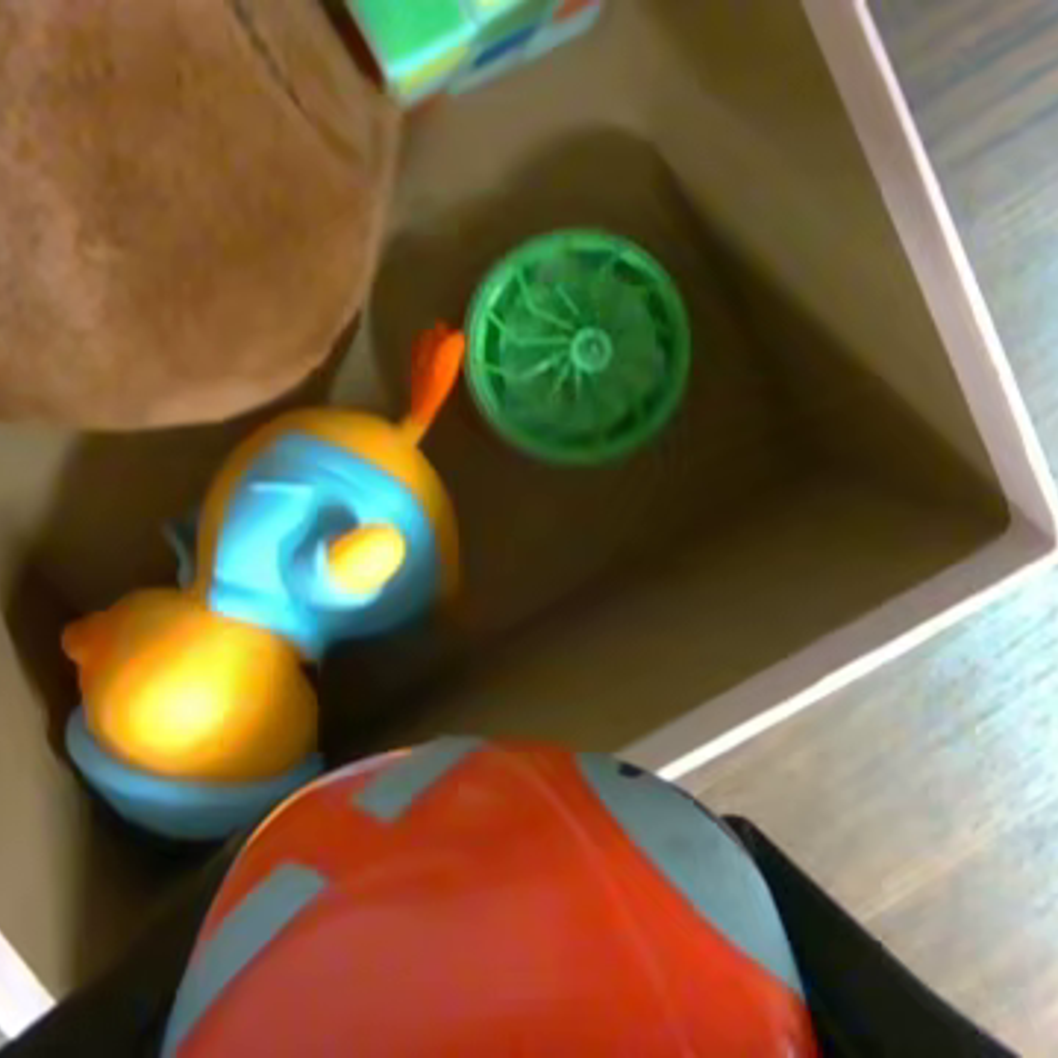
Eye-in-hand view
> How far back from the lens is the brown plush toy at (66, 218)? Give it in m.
0.14 meters
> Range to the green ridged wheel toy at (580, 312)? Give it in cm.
21 centimeters
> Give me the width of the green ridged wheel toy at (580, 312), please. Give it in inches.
2 inches
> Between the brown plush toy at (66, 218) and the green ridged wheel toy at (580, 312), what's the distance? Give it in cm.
11 centimeters
